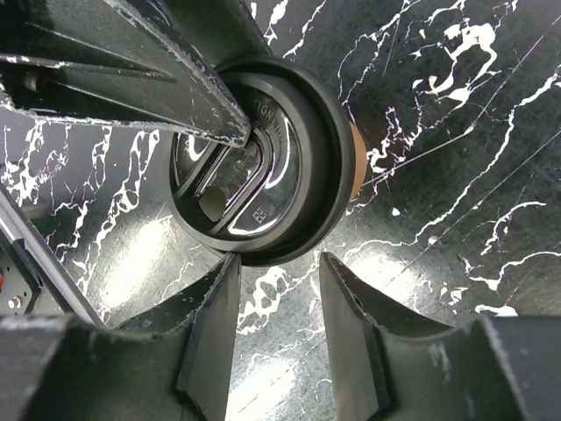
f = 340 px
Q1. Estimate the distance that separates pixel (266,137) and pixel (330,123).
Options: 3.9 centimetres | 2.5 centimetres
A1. 2.5 centimetres

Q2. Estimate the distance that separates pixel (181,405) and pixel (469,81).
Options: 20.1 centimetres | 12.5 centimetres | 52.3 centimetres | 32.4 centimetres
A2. 20.1 centimetres

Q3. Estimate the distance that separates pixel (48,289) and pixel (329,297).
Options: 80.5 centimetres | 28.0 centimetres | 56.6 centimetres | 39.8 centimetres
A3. 39.8 centimetres

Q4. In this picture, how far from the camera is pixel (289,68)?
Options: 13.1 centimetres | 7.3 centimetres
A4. 13.1 centimetres

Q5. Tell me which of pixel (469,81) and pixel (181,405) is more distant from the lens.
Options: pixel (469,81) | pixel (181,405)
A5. pixel (469,81)

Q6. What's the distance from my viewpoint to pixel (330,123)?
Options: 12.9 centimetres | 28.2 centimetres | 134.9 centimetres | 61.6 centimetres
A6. 12.9 centimetres

